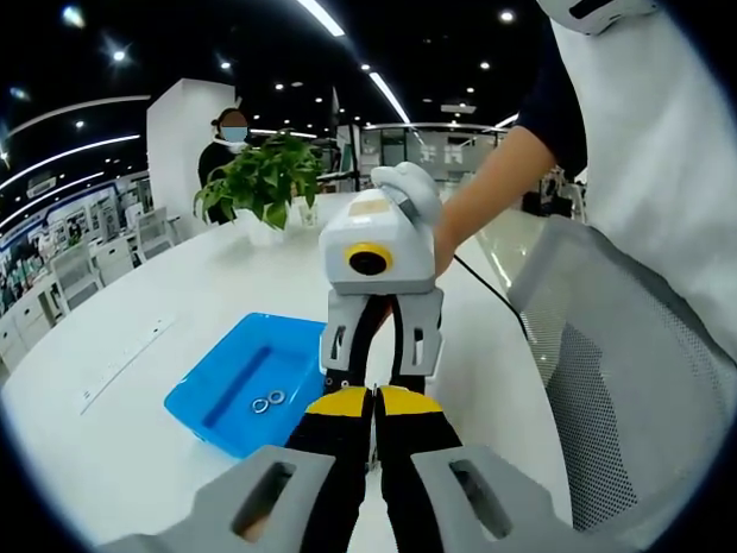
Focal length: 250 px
Report the depth value at the spot at [291, 389].
(a) 239 mm
(b) 117 mm
(c) 58 mm
a

Which is nearer to us in this shot, the spot at [300, 404] or the spot at [483, 321]?
(a) the spot at [483, 321]
(b) the spot at [300, 404]
b

Estimate how far from the lens the spot at [394, 300] is.
(a) 1908 mm
(b) 400 mm
(c) 183 mm
(d) 874 mm
c

How far do you reckon the spot at [291, 389] is from the spot at [394, 300]?
(a) 154 mm
(b) 55 mm
(c) 33 mm
(d) 92 mm
a

Say how far the spot at [574, 253] is from the spot at [300, 404].
(a) 196 mm
(b) 388 mm
b

Let me know the depth of the spot at [505, 114].
(a) 4372 mm
(b) 2710 mm
(c) 11379 mm
(d) 7054 mm
a

The spot at [548, 151] is how far from the camera?
(a) 211 mm
(b) 317 mm
a

Find out if the spot at [574, 253] is farther than 440 mm from the camera
(a) Yes
(b) No
b

